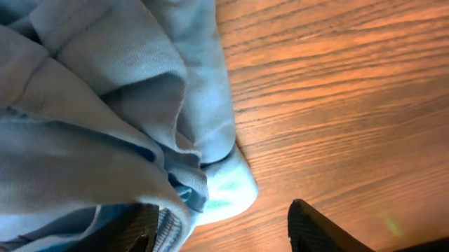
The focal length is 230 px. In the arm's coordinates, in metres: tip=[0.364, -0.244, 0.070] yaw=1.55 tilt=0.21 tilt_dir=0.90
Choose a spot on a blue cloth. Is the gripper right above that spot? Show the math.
Blue cloth: pixel (92, 113)
Spot straight below the gripper: (210, 142)
Gap right in the picture: about -0.042 m
Gap up in the picture: about 0.043 m
Picture right, in the arm's axes = (cos(yaw), sin(yaw)) = (cos(1.55), sin(1.55)) = (0.021, 1.000)
Picture up, in the arm's axes = (-sin(yaw), cos(yaw)) = (-1.000, 0.021)
Move = gap right * picture right + gap up * picture up = -0.042 * (0.021, 1.000) + 0.043 * (-1.000, 0.021) = (-0.044, -0.041) m
Goal = tip + move = (0.364, -0.244) + (-0.044, -0.041) = (0.320, -0.285) m
Length of the move = sqrt((-0.044)^2 + (-0.041)^2) = 0.060 m
Lined up (within 0.02 m)? 0.060 >= 0.02, so no
